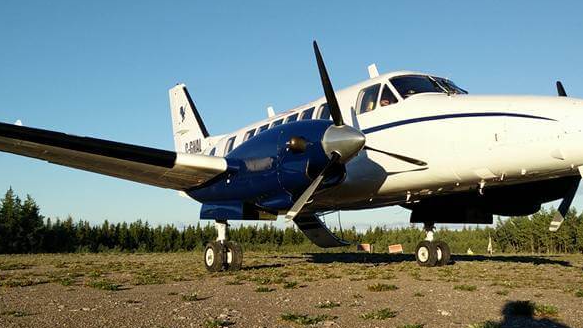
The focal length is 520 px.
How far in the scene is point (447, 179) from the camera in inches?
422

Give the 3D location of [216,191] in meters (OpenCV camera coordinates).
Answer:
(-1.78, 0.65, 12.41)

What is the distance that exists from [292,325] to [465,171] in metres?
5.62

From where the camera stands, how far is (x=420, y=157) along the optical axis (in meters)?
10.6

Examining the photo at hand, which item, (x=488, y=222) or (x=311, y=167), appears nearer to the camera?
(x=311, y=167)

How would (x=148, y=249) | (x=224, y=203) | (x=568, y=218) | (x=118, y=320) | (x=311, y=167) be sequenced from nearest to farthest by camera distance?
(x=118, y=320)
(x=311, y=167)
(x=224, y=203)
(x=568, y=218)
(x=148, y=249)

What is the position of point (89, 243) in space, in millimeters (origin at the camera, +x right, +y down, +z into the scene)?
(-20659, 8116, 53153)

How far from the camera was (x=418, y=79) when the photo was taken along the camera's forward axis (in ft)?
37.8

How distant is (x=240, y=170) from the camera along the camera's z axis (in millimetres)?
11579

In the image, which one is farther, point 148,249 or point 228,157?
point 148,249

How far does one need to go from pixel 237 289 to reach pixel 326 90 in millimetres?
4174

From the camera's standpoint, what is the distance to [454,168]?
33.9ft

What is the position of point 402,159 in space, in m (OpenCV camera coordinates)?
(2.28, -0.10, 10.87)

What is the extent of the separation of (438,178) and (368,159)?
5.21ft

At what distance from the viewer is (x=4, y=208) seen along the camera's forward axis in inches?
1931

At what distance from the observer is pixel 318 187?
10404mm

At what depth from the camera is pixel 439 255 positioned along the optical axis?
14.2m

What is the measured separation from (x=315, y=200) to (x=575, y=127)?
5.72 m

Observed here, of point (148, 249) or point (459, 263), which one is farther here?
point (148, 249)

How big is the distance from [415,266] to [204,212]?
608cm

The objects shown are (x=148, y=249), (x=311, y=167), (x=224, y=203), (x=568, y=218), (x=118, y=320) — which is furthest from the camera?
(x=148, y=249)

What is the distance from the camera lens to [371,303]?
25.4 feet

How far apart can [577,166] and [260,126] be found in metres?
9.05
